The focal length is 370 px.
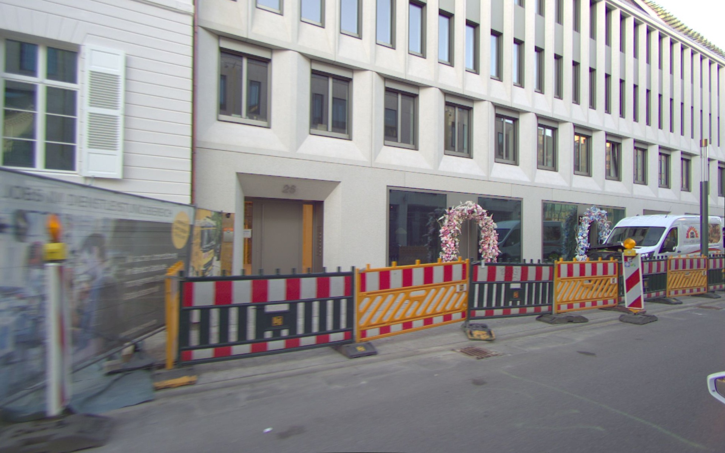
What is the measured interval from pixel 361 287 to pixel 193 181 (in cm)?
642

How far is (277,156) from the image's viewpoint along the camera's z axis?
10.4 metres

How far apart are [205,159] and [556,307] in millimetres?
8722

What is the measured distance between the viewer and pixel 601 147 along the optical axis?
1847cm

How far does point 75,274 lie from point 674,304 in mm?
11333

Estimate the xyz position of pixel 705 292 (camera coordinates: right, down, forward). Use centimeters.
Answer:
(914, 164, 999)

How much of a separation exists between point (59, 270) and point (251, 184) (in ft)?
25.5

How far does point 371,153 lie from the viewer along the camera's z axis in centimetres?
1193

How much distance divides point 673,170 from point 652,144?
285cm

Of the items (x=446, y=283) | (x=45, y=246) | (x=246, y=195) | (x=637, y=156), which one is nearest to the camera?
(x=45, y=246)

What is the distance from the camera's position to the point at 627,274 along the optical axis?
23.8ft

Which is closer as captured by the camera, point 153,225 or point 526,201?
point 153,225

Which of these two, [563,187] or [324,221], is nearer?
[324,221]

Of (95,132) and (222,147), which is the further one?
(222,147)

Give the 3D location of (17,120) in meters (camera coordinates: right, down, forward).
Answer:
(-7.13, -2.13, 7.63)

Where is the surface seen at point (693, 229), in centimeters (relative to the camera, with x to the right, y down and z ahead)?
(1204, 1, 1365)

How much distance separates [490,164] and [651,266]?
22.7 ft

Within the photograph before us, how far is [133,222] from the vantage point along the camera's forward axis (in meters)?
4.57

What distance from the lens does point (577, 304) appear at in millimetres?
7492

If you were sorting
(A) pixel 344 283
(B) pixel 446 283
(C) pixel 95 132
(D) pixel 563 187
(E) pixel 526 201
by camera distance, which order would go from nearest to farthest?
(A) pixel 344 283, (B) pixel 446 283, (C) pixel 95 132, (E) pixel 526 201, (D) pixel 563 187

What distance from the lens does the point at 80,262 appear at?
370cm

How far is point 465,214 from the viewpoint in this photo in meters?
13.3

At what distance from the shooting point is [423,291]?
18.4ft
